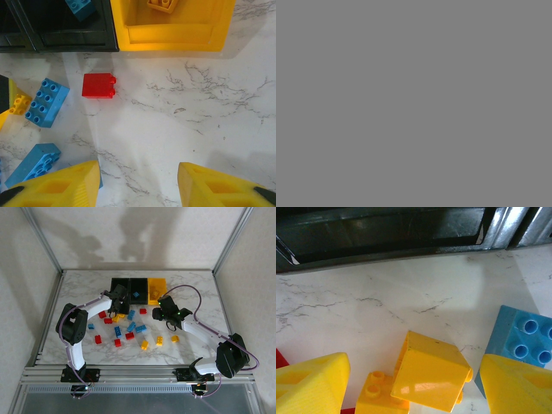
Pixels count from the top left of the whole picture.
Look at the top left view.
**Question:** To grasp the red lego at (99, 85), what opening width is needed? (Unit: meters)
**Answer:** I'd say 0.041 m.

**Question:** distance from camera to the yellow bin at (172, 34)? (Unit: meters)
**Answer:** Depth: 0.190 m.

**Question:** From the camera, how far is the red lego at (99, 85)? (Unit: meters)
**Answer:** About 0.222 m.

